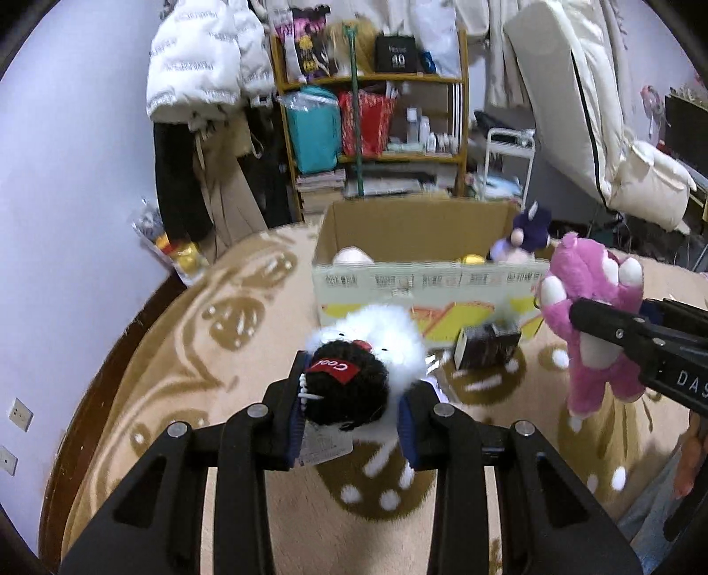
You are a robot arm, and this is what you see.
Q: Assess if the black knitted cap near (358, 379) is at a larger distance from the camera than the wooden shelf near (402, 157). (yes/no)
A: no
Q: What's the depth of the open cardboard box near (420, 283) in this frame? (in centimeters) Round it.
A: roughly 22 cm
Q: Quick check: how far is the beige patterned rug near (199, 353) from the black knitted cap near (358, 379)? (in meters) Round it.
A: roughly 0.29 m
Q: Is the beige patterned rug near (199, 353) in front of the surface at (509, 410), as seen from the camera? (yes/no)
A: no
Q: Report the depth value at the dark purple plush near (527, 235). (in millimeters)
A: roughly 198 mm
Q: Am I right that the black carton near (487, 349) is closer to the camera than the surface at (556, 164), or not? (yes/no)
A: yes
